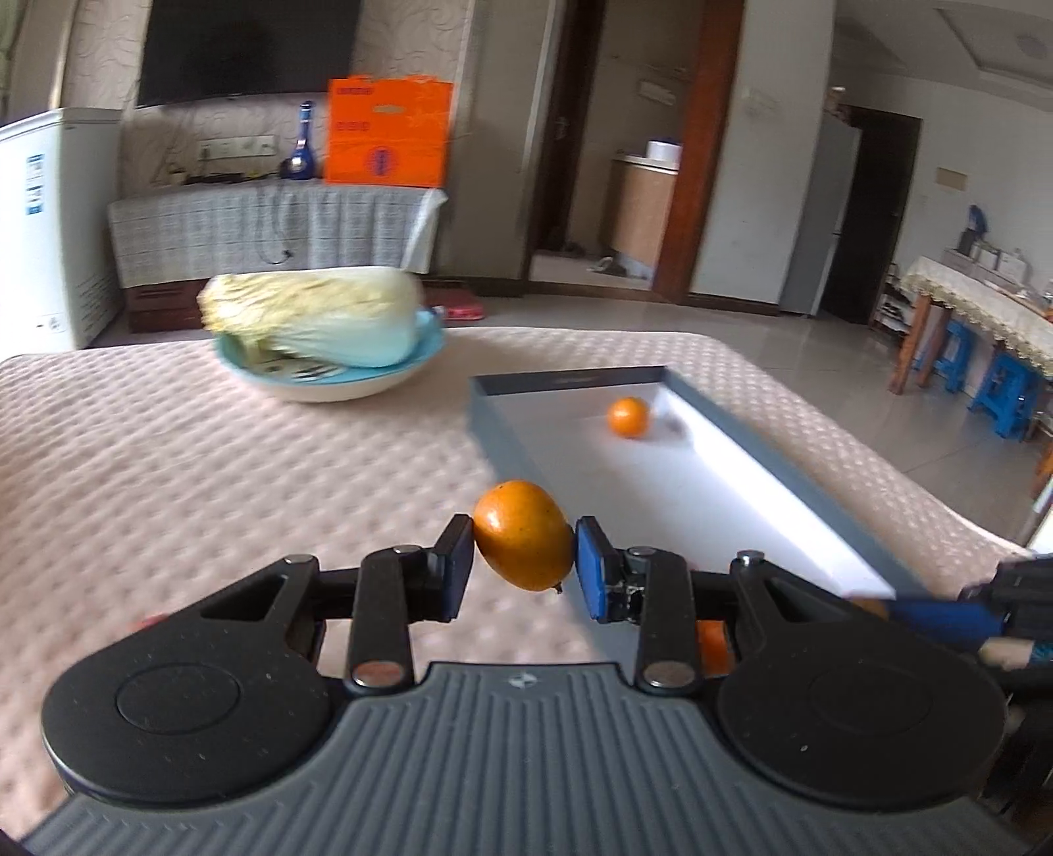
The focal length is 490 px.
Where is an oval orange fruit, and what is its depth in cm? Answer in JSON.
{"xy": [522, 535], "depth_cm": 14.2}
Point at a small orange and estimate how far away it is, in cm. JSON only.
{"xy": [628, 417], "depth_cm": 35.2}
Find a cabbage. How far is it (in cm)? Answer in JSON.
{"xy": [315, 323], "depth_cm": 35.5}
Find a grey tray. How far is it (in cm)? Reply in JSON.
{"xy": [566, 380], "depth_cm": 36.6}
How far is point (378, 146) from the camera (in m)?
1.397
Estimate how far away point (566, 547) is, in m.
0.146
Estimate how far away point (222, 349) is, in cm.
34.1
